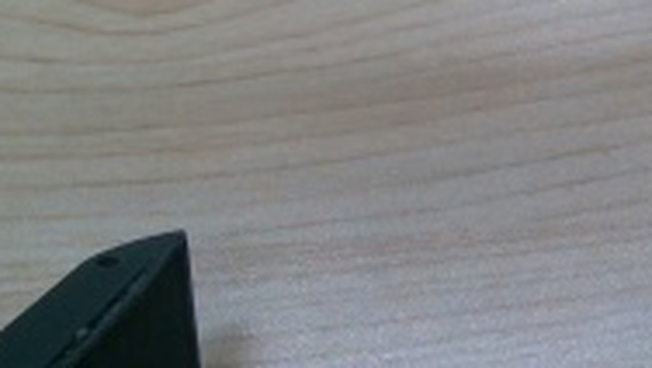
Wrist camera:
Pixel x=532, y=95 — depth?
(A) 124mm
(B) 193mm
(A)
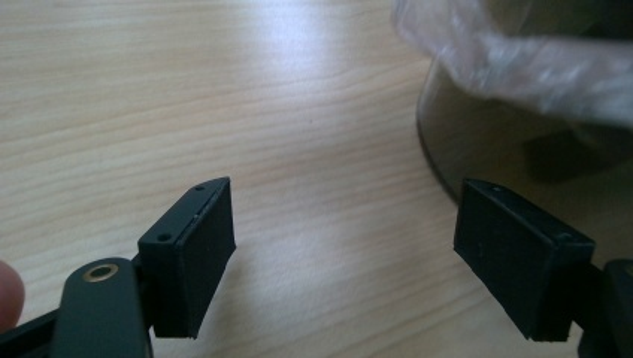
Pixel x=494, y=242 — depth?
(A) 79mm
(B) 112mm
(A)
